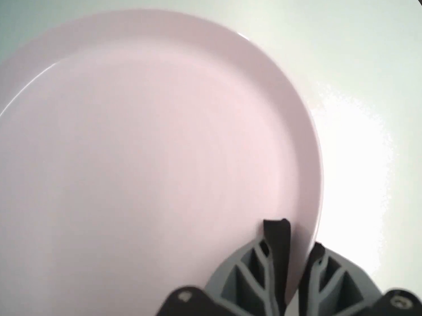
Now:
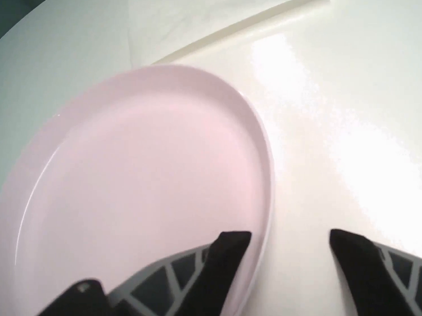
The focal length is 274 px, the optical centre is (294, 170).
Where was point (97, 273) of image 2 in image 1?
[40, 106]
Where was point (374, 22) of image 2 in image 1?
out of view
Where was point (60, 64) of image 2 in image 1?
out of view
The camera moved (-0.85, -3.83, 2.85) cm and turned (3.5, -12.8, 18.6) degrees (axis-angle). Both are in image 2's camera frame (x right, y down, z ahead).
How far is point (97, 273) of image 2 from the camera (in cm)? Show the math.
Match in image 1: (40, 106)
Lens distortion: too large to triangulate
Estimated depth: about 12.7 cm
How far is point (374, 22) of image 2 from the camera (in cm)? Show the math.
Match in image 1: out of view, so can't triangulate
Estimated depth: about 17.8 cm
